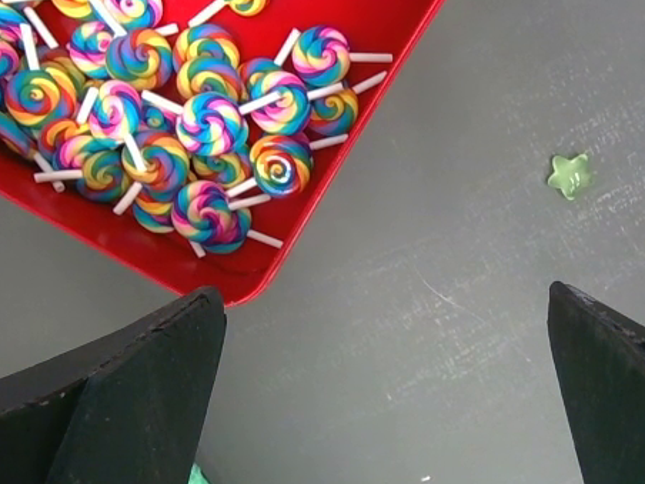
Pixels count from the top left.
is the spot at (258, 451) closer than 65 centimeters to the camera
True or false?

True

